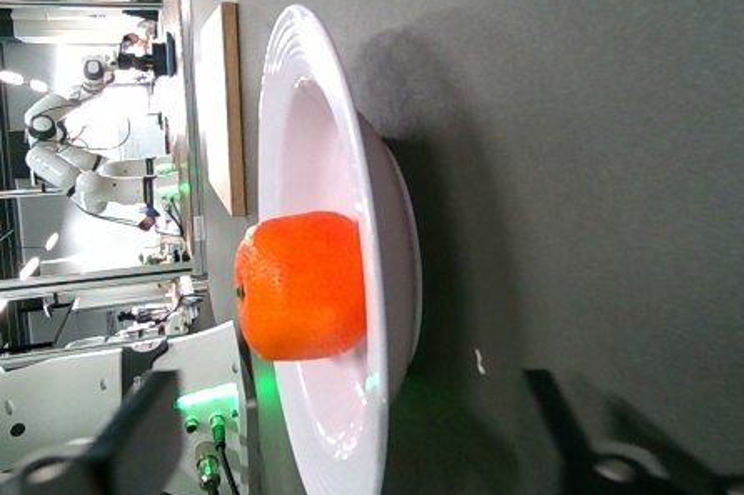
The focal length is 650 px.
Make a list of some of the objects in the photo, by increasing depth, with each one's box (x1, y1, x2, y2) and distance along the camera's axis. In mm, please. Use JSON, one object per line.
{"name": "orange fruit", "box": [235, 212, 365, 360], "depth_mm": 262}
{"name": "wooden block", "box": [195, 2, 247, 217], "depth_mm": 754}

